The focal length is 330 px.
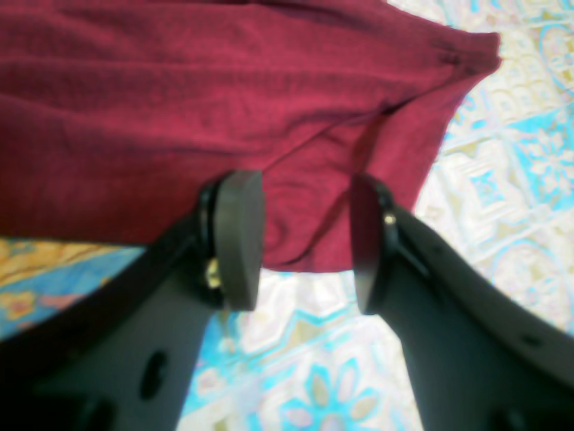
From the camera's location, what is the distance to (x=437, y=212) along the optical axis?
226mm

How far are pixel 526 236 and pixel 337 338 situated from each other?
177 millimetres

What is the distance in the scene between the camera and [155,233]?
0.17 m

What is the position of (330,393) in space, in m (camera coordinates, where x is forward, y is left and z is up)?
(0.178, -0.024, -0.097)

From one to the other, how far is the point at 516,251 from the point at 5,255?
313 mm

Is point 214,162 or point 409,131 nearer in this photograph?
point 214,162

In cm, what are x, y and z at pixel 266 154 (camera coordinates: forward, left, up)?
(19.4, 1.2, 3.6)

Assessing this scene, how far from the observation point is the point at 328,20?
0.23 meters

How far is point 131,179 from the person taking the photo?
0.560 feet

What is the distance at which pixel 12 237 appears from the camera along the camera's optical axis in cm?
15.3

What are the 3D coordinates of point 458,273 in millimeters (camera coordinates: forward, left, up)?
(70, -37, -13)

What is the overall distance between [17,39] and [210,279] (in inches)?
6.86

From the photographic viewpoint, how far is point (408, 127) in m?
0.23

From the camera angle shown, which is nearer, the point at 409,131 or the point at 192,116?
the point at 192,116

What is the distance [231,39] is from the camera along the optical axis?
7.95 inches

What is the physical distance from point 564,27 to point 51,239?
1.611ft

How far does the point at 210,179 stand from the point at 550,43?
0.37m

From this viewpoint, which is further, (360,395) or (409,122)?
(409,122)

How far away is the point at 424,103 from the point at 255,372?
20.8 cm

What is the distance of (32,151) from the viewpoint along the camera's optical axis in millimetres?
160

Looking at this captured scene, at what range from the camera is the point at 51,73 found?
16.9 cm
